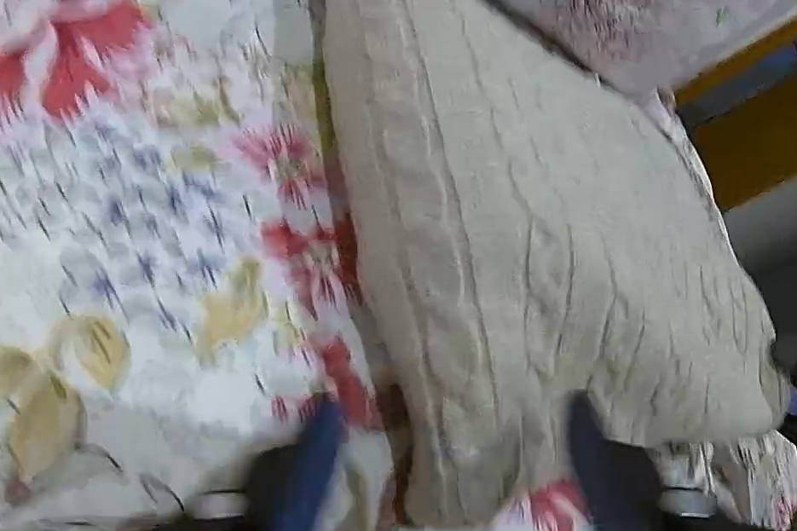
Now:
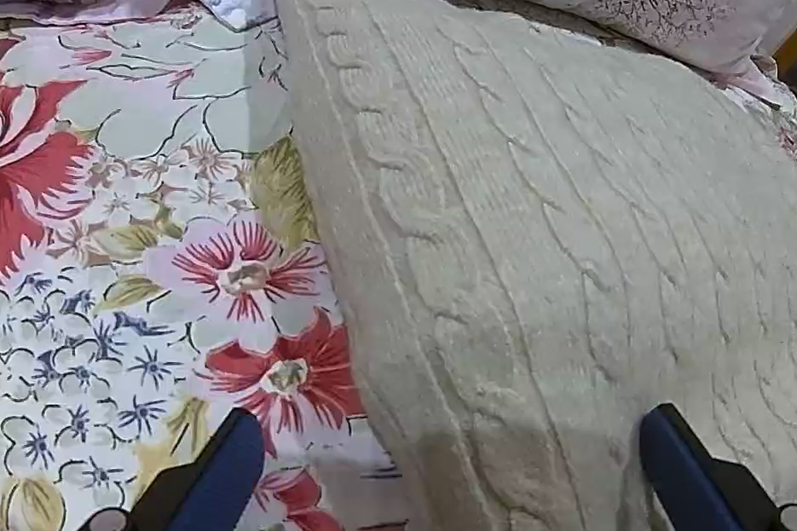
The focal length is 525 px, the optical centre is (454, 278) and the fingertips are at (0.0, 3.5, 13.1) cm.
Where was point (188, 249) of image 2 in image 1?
[244, 132]
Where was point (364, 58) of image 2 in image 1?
[386, 14]
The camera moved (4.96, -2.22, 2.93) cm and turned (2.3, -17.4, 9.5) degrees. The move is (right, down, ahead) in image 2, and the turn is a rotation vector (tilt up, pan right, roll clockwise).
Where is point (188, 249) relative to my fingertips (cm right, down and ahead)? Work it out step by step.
In image 1: (244, 132)
Lens distortion: large, but it mostly cancels out here
With the camera's turn undone = (244, 132) rotated by (-2.3, 17.4, -9.5) degrees = (397, 185)
Parallax in x = 397 - 188 = 209 px
Pixels from centre = 397 - 454 = -57 px
Depth = (focal length * move right - pixels from centre * move ahead) / parallax = (525 * 4.96 - (-57) * 2.93) / 209 = (2604 - (-167.01)) / 209 = 2771.01 / 209 = 13.3 cm
Right of the camera ≈ -7.4 cm
Down from the camera ≈ -0.8 cm
From the fingertips = (right, down, depth) - fingertips = (-7.4, -0.8, 13.3) - (0.0, 3.5, 13.1) = (-7.4, -4.3, 0.2) cm
Between the fingers? no
